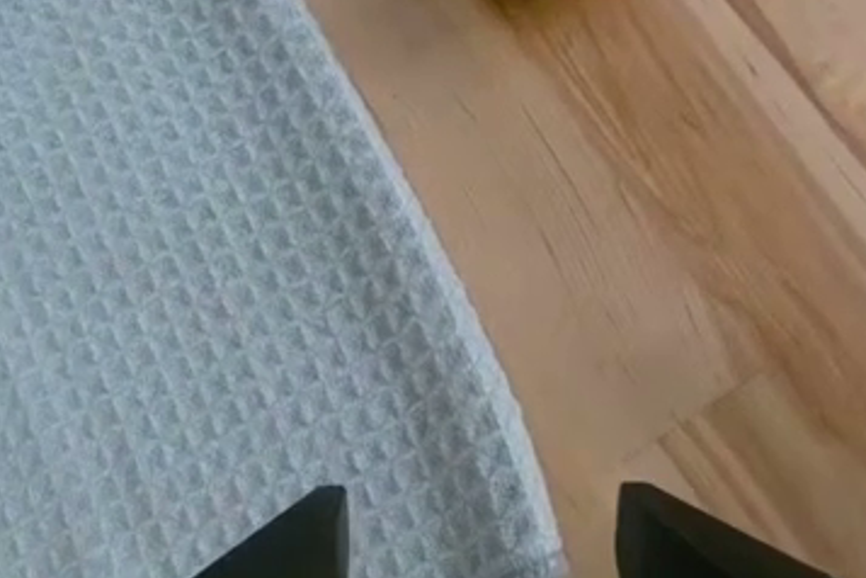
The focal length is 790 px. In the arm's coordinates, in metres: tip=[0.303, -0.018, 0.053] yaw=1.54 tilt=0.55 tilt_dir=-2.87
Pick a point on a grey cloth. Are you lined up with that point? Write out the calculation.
Grey cloth: pixel (49, 309)
Where the gripper would land: (515, 517)
Offset right in the picture ≈ -0.112 m
Offset up in the picture ≈ 0.049 m
Picture right, in the arm's axes = (cos(yaw), sin(yaw)) = (cos(1.54), sin(1.54)) = (0.031, 1.000)
Picture up, in the arm's axes = (-sin(yaw), cos(yaw)) = (-1.000, 0.031)
Move = offset right × picture right + offset up × picture up = -0.112 × (0.031, 1.000) + 0.049 × (-1.000, 0.031) = (-0.052, -0.110) m
Target = tip + move = (0.303, -0.018) + (-0.052, -0.110) = (0.251, -0.128) m
Distance to move = √((-0.052)² + (-0.110)²) = 0.122 m
Lined up (within 0.02 m)? 0.122 ≥ 0.02, so no
